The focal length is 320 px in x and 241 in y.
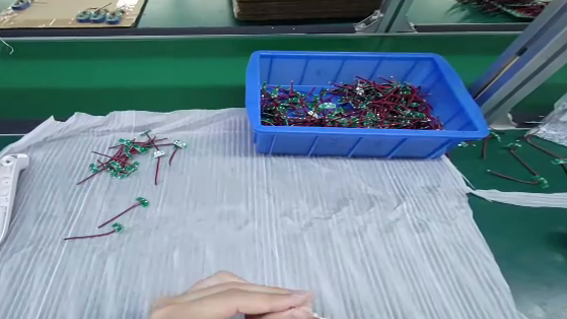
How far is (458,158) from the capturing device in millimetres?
428

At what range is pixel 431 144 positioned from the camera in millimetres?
386

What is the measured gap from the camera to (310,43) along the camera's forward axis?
67.1 centimetres

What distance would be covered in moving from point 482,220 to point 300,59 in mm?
318

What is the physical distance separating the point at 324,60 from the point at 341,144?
0.529 feet

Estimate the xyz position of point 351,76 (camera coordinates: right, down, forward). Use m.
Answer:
(0.087, -0.149, 0.462)

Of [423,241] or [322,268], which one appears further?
[423,241]

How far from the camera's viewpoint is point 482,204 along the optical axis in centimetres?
37.9

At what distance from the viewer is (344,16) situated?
2.324 ft

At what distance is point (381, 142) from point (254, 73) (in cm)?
17.8

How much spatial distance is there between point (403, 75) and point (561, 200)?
0.256 m

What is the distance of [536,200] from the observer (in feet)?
1.295

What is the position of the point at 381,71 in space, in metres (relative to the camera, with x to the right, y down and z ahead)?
(0.125, -0.156, 0.463)

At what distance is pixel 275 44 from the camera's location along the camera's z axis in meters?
0.665

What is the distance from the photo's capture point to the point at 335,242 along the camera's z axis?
0.322 meters

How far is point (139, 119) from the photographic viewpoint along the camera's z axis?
0.383 meters

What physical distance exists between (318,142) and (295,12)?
1.553ft

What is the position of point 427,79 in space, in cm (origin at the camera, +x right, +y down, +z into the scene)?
(17.9, -13.7, 45.8)

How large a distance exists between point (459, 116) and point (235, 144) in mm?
252
